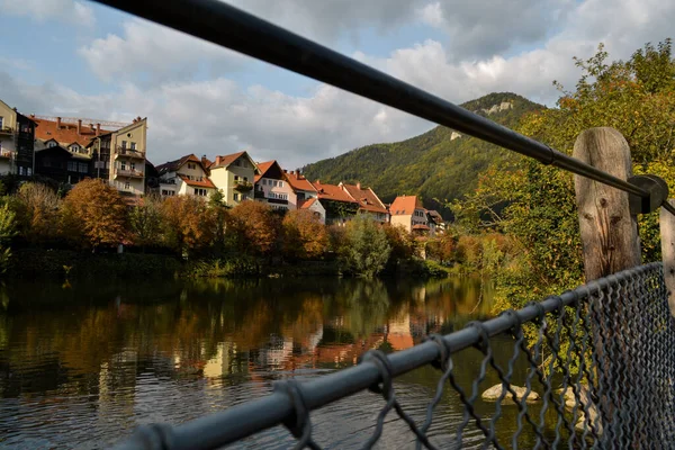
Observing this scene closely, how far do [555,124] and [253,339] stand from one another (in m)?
12.4

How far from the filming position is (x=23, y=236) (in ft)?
117

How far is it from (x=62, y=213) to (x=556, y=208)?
34753 mm

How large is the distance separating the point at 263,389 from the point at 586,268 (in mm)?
12112

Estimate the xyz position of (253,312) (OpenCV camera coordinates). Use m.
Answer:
(-4.01, 4.17, 25.17)

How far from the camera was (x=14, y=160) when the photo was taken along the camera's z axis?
43750 millimetres

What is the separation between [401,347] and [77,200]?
2931 cm

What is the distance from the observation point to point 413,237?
5891 cm

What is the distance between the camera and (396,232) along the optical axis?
5722 cm

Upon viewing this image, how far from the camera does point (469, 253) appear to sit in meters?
57.6

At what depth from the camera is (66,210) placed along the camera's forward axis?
122 feet

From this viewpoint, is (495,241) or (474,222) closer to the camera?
(474,222)

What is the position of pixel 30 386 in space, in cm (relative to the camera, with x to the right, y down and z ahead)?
(-729, 384, 1252)

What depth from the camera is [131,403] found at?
12.0 metres

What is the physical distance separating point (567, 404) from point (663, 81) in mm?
13180

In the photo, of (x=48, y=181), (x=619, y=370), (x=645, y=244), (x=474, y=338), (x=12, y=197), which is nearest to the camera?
(x=474, y=338)

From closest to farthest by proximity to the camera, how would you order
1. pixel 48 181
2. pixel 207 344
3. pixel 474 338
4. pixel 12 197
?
pixel 474 338, pixel 207 344, pixel 12 197, pixel 48 181

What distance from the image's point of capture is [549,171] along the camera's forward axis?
12422 millimetres

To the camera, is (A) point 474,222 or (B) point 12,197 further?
(B) point 12,197

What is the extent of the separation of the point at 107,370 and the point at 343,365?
259 inches

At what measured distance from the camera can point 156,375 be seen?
1407 centimetres

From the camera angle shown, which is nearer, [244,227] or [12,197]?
[12,197]

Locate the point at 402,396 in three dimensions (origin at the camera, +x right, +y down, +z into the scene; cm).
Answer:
(151, 401, 1231)
